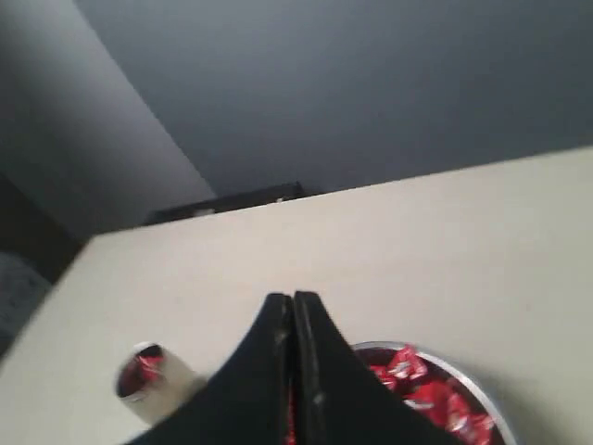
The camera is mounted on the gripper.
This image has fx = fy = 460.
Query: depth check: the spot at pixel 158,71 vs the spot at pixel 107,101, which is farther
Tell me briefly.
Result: The spot at pixel 107,101, it's more distant.
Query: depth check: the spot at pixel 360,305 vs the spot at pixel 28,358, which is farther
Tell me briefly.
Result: The spot at pixel 28,358, it's more distant.
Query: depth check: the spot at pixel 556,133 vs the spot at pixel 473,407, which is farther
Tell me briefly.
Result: The spot at pixel 556,133, it's more distant.
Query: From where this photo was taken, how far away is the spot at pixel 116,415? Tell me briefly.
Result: About 59.1 centimetres from the camera.
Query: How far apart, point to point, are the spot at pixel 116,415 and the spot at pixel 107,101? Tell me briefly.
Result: approx 88.5 centimetres
